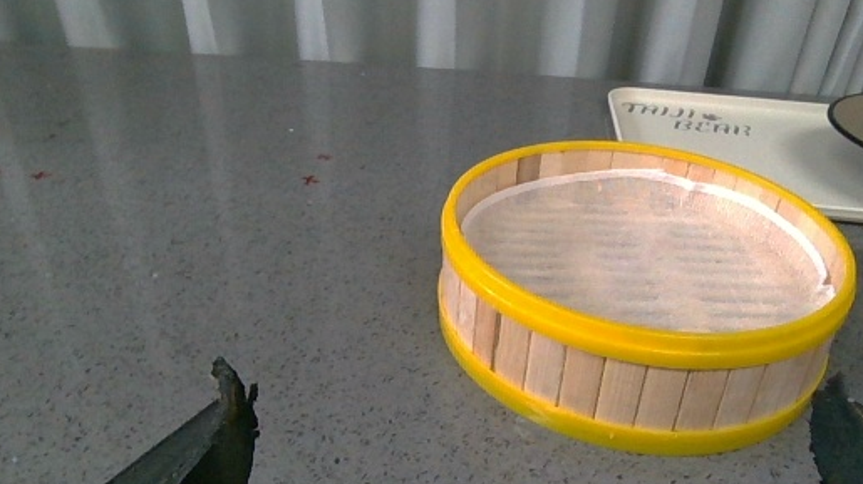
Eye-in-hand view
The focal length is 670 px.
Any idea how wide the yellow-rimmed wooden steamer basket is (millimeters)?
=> ~180 mm
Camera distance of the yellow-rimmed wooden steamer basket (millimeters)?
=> ~281 mm
